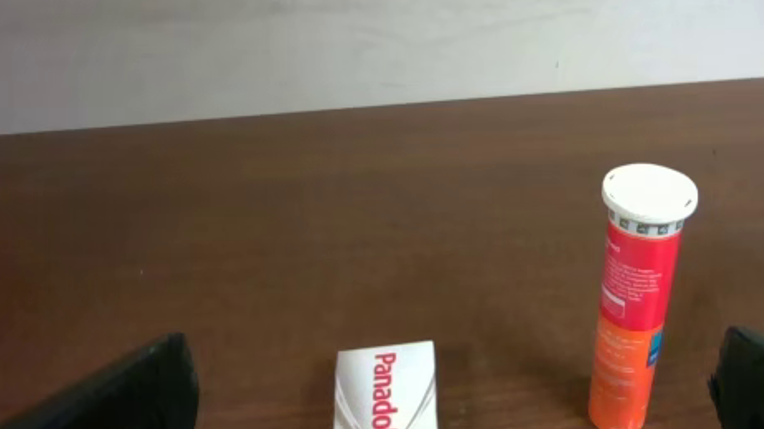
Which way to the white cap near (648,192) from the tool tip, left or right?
Right, as far as I can tell.
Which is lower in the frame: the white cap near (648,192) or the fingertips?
In the frame, the fingertips appear lower than the white cap near (648,192).
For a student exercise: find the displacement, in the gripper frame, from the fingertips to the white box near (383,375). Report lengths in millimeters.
37 mm left, 134 mm down and 120 mm forward in the hand's frame.
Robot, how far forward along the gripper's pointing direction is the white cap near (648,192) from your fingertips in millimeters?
105 mm.
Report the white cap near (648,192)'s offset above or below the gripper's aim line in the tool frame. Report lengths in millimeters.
The up/down offset of the white cap near (648,192) from the tool axis, in the gripper frame, is 24 mm down.
